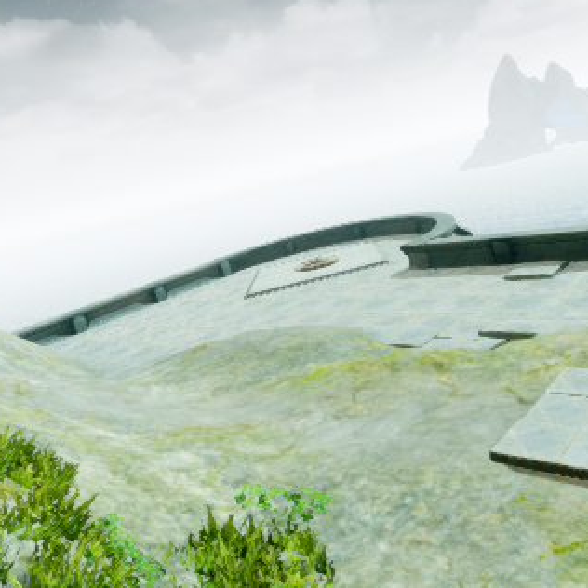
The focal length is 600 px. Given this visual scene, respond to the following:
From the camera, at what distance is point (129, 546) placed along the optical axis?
6176mm

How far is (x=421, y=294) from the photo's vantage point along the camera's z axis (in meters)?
17.2

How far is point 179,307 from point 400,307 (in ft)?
36.8

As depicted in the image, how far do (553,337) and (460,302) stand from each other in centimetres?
535

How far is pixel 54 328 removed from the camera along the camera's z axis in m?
24.5

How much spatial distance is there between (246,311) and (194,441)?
1216cm

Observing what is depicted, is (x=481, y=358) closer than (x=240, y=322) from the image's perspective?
Yes

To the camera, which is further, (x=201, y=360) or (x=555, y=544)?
(x=201, y=360)

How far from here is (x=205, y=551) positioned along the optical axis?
242 inches

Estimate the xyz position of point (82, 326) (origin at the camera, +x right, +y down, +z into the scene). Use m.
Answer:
(-8.32, 1.08, 25.07)

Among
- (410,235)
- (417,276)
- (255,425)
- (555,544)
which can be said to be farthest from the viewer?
(410,235)

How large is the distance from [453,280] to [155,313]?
1261cm

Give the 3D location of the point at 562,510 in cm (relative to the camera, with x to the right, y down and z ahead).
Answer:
(265, 206, 611)

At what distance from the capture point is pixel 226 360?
14513 millimetres

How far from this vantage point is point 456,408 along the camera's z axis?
8773 millimetres

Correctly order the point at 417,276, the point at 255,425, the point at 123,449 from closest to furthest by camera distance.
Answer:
the point at 123,449 → the point at 255,425 → the point at 417,276

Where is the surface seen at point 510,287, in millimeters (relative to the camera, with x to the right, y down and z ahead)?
(5795, -227, 15647)

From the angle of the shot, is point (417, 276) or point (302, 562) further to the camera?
point (417, 276)

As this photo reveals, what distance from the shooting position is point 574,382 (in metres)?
8.23

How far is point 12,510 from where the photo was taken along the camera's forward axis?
212 inches

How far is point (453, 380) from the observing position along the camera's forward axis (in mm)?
9715

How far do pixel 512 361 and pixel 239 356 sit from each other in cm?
668

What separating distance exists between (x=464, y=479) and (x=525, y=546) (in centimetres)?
132
